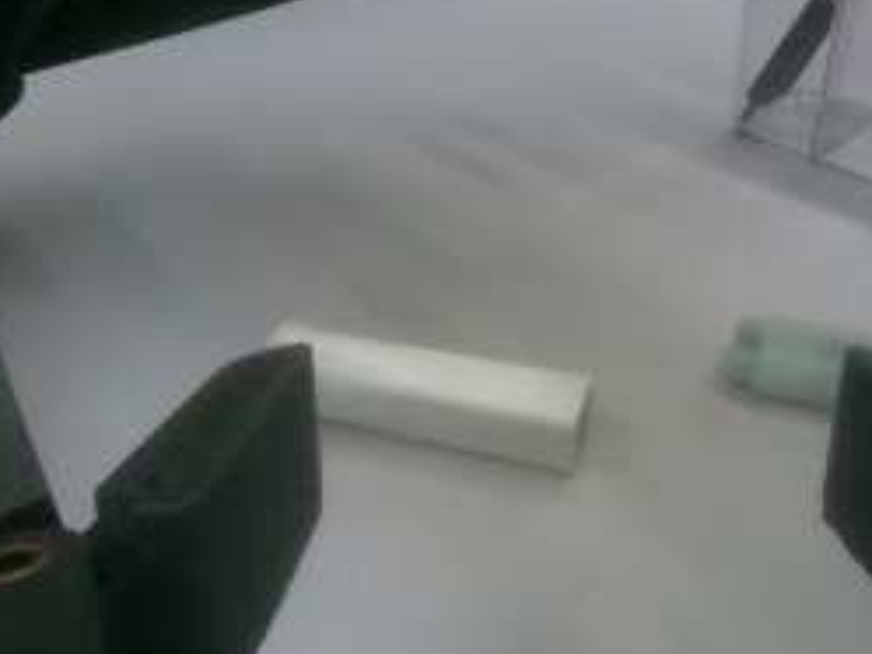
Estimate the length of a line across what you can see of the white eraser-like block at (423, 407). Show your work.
True size ~ 2.5 cm
Edge pixels: (417, 439), (435, 350)
Apparent size = sqrt((435 - 417)**2 + (439 - 350)**2) = 91 px
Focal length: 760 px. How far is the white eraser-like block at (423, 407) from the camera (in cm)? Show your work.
Depth = focal length * true size / apparent size = 760 * 2.5 / 91 = 20.9 cm
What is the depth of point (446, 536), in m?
0.190
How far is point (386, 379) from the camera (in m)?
0.204
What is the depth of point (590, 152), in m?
0.333
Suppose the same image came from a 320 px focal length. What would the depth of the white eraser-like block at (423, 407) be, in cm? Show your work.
Depth = focal length * true size / apparent size = 320 * 2.5 / 91 = 8.8 cm
